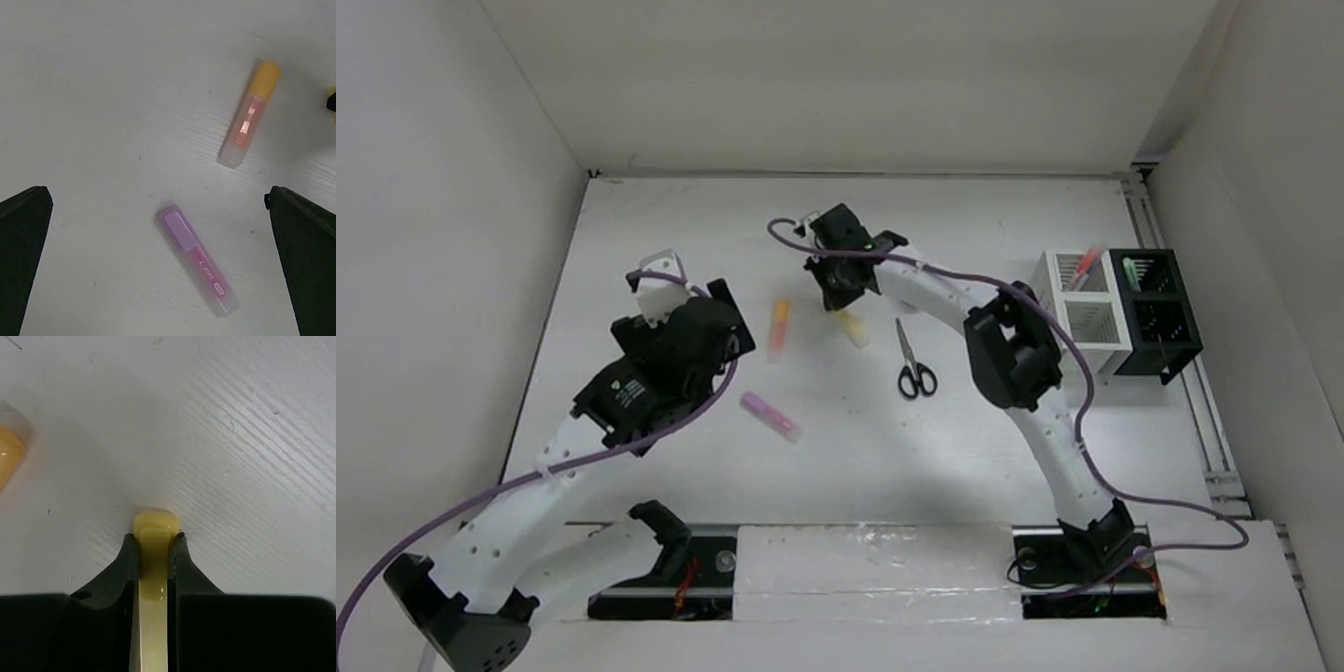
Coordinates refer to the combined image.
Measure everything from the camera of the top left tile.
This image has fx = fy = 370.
<question>How far does the hand have to reach forward to get level with the purple highlighter at pixel column 197, row 259?
1) 0.032 m 2) 0.110 m 3) 0.059 m</question>
<answer>3</answer>
<question>How far must I translate sideways so my jaws align with the purple highlighter at pixel column 197, row 259?
1) right: 0.029 m 2) left: 0.029 m</question>
<answer>1</answer>
